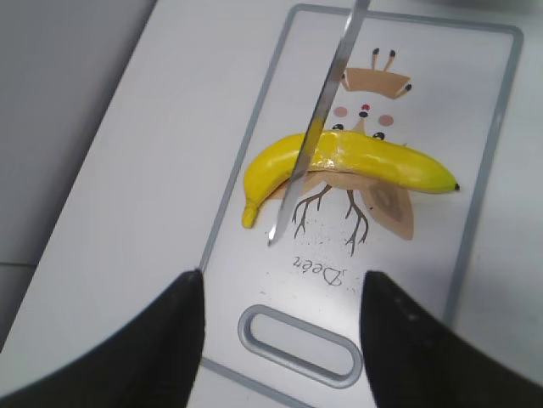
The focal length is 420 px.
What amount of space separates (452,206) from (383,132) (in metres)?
0.089

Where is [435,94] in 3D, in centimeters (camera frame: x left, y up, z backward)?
(-14.5, 8.7, -37.5)

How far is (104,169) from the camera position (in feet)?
1.545

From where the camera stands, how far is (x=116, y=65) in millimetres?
508

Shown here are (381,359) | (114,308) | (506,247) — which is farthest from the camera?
(114,308)

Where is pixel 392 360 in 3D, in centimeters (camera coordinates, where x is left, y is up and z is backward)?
(-2.6, -3.7, -9.3)

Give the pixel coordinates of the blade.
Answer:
(318, 127)

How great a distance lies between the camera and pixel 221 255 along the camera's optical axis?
39.8cm

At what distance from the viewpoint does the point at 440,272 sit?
0.339 m

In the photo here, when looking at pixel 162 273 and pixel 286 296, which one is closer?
pixel 286 296

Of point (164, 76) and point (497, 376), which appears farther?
point (164, 76)

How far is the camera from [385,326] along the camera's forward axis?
0.317 ft

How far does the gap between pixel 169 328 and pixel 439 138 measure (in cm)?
33.3

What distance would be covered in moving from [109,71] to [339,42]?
277mm

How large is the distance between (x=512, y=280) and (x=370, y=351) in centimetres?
27.3

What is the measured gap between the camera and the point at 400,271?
0.348 m

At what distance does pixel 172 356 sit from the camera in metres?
0.090

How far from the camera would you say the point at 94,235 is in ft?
1.489
